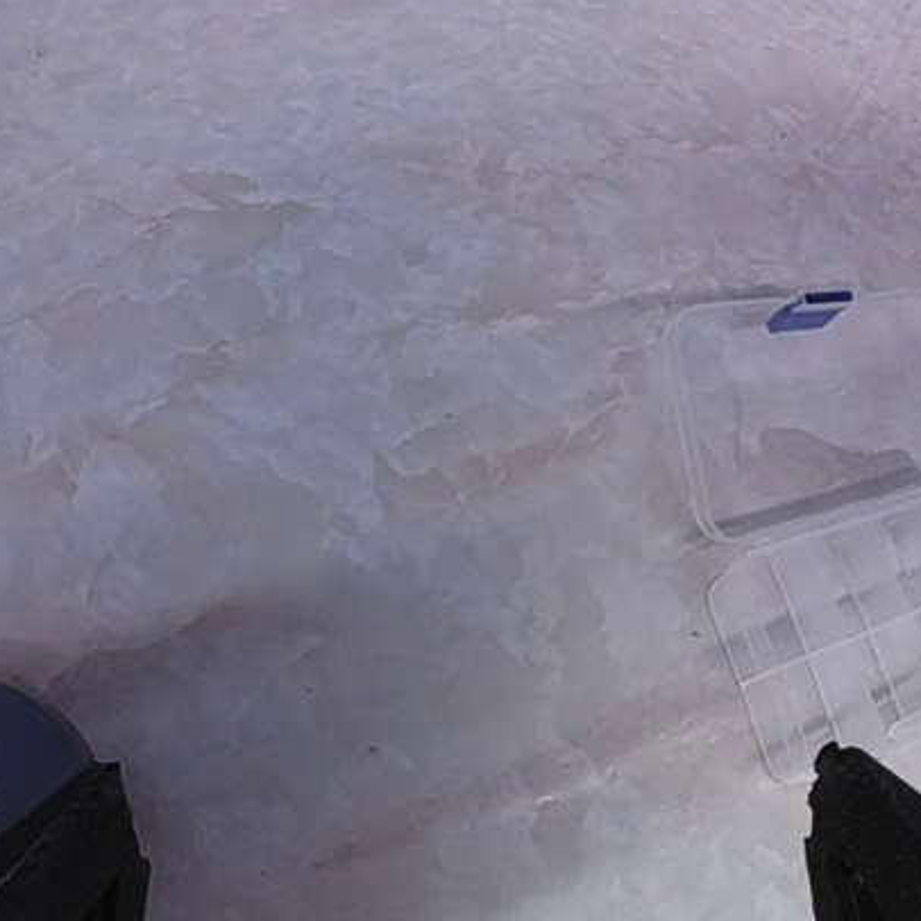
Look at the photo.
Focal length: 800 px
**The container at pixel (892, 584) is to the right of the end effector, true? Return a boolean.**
True

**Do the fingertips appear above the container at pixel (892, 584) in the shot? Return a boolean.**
False.

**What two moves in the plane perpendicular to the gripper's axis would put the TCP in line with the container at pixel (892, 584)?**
Right: 13.4 centimetres and down: 5.9 centimetres.

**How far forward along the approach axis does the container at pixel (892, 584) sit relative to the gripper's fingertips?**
11.4 centimetres.

